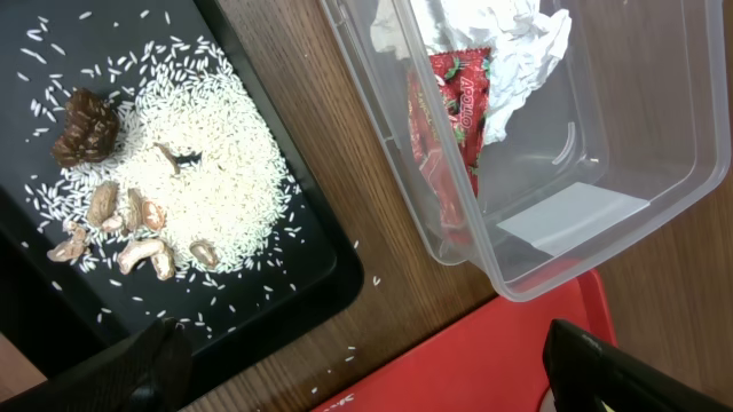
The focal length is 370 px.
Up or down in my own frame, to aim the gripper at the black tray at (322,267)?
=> down
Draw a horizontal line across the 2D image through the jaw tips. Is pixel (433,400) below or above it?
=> below
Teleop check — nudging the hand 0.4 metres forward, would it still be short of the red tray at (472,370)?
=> no
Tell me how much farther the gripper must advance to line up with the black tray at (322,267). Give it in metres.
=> 0.162
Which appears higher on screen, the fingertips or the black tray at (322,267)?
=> the black tray at (322,267)
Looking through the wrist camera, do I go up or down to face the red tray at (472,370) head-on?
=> down
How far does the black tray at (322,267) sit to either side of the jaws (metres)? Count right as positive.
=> -0.034
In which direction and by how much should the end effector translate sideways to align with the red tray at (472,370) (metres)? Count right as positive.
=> 0.097
